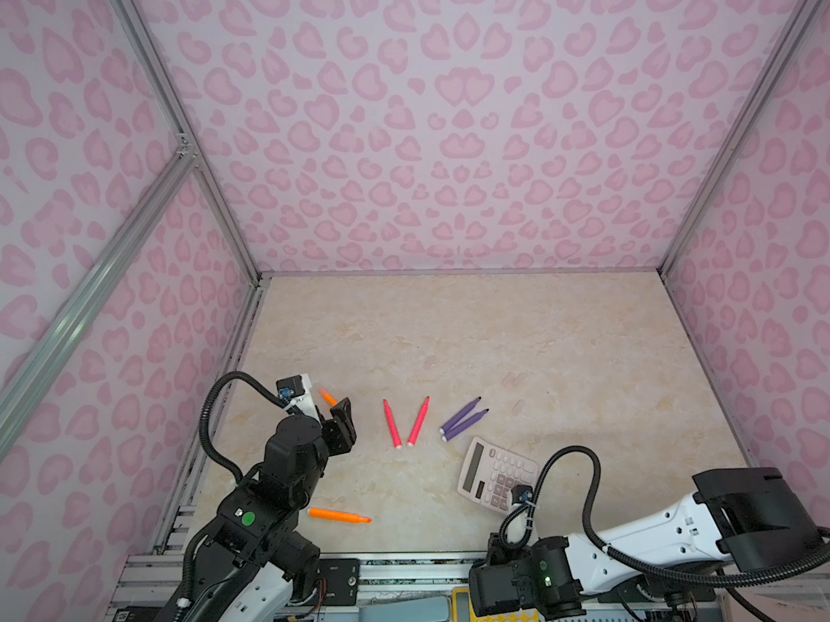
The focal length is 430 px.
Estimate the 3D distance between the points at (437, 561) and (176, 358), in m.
0.68
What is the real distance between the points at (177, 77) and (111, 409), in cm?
64.6
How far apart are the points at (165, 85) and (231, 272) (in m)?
0.47
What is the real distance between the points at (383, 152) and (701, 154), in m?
0.73
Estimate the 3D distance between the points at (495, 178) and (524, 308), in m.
0.35
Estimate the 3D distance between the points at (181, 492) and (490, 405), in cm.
67.7
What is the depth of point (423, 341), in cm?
108.5
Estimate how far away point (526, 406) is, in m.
0.96
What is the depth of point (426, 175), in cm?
104.2
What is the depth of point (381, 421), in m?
0.95
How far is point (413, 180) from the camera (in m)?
1.05
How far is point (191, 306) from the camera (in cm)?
99.7
